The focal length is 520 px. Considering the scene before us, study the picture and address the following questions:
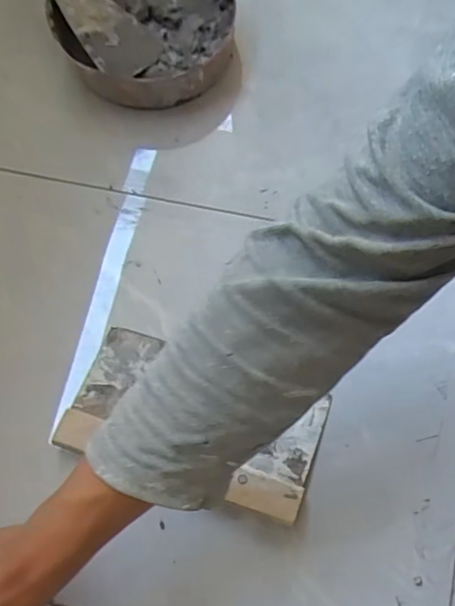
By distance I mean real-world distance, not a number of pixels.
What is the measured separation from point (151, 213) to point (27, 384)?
0.618 ft

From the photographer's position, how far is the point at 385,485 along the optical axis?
38.4 cm

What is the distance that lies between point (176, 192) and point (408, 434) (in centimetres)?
30.3

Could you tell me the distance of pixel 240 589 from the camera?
0.36 m

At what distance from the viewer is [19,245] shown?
0.52 metres

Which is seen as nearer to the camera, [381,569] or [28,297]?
[381,569]

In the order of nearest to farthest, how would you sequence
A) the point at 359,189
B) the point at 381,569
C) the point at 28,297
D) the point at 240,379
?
the point at 359,189 < the point at 240,379 < the point at 381,569 < the point at 28,297

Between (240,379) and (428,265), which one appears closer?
(428,265)

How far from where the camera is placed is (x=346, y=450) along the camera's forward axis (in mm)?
399

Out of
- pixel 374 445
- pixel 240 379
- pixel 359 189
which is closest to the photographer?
pixel 359 189

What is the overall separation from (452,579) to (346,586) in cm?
8.3

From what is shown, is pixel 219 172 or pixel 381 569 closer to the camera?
pixel 381 569

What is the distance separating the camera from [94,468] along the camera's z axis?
0.921 feet

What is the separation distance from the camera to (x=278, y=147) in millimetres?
536

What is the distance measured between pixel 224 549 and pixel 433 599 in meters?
0.17

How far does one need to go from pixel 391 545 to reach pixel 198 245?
1.004 feet

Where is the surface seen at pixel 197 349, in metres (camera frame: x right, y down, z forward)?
(-0.014, 0.025, 0.268)

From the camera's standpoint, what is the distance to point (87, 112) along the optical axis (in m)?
0.57

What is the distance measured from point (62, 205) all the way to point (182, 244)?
0.12 meters

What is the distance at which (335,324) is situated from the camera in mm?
255

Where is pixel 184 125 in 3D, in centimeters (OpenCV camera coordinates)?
(-3.8, -16.7, 57.4)

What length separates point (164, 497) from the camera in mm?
279

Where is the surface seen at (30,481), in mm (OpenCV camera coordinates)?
(-154, 143, 409)
